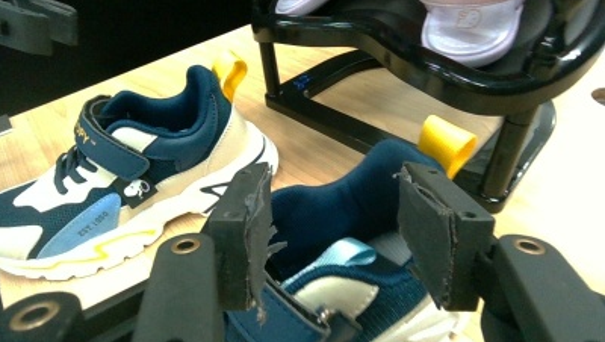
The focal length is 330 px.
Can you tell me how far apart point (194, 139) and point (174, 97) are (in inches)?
2.45

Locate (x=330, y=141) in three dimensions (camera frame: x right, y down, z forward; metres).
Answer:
(0.028, -0.029, 0.324)

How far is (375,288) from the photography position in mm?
121

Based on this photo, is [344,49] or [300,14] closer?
[300,14]

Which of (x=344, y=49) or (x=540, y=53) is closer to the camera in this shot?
(x=540, y=53)

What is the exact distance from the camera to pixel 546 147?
28.5 centimetres

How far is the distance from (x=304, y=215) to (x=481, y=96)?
12.1 cm

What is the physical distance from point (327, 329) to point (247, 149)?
0.177 m

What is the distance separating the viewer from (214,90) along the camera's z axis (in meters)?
0.227

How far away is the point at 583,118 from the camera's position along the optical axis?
1.014ft

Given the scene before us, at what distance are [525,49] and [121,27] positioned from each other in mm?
585

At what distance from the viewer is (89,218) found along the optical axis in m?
0.221

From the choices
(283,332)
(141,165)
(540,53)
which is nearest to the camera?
(283,332)

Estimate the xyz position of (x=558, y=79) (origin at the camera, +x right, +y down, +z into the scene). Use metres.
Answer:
(0.138, -0.049, 0.173)

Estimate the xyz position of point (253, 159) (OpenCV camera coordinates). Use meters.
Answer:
(-0.039, -0.009, 0.263)

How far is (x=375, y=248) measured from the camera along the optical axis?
0.562ft

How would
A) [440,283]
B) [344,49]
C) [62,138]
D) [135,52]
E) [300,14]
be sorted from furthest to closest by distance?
1. [135,52]
2. [344,49]
3. [62,138]
4. [300,14]
5. [440,283]

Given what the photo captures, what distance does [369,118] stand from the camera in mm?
346

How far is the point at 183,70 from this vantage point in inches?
19.16

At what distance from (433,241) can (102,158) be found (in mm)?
208

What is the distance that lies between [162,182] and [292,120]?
16.7 cm

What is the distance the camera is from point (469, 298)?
0.243 feet

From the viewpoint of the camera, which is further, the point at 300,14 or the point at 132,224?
the point at 300,14
